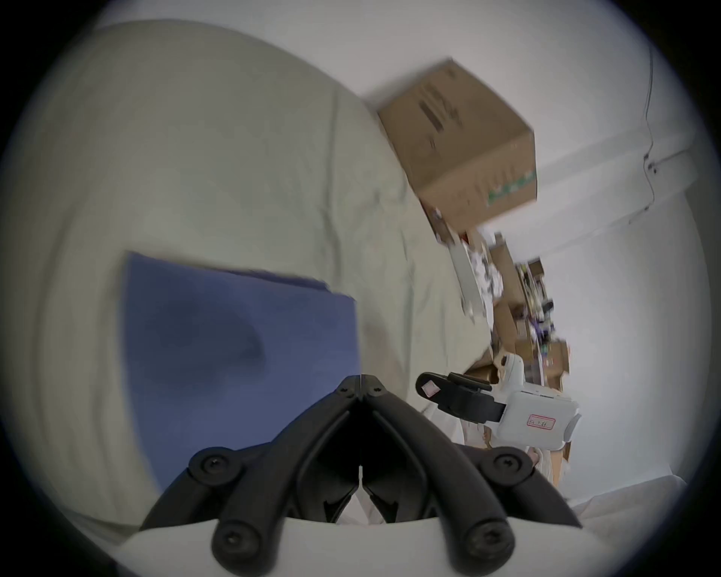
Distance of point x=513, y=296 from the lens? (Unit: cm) 131.3
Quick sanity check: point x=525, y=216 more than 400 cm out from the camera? No
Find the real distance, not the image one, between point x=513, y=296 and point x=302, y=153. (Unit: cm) 160.5
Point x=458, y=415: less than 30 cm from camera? Yes
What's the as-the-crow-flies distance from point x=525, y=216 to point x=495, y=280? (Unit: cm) 137.2
